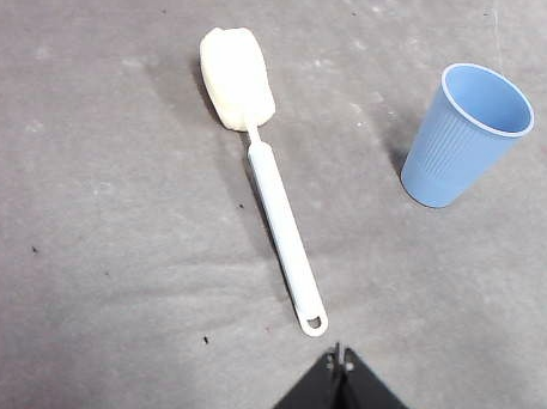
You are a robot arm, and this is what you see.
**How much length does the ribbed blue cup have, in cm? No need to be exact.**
12

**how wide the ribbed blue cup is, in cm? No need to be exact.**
7

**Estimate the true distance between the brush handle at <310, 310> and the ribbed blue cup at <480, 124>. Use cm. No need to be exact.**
19

